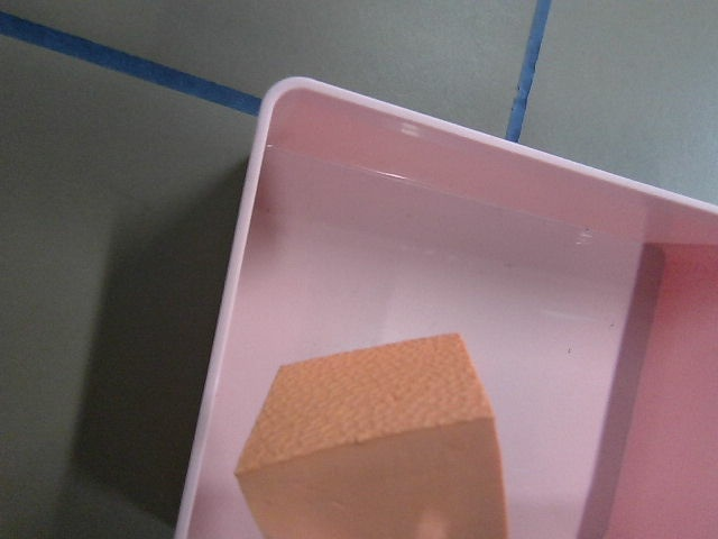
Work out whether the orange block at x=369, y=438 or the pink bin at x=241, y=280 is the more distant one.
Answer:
the pink bin
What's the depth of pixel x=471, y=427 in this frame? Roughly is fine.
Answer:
13 cm
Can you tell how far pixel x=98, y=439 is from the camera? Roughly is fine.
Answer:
25 cm
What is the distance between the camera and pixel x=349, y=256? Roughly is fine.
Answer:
29 cm
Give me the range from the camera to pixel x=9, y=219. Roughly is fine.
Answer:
24 cm
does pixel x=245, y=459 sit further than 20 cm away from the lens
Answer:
no
